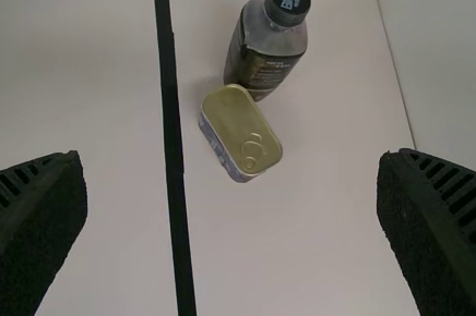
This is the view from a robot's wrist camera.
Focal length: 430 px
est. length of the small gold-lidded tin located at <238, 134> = 0.099m
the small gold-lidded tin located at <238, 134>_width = 0.062m
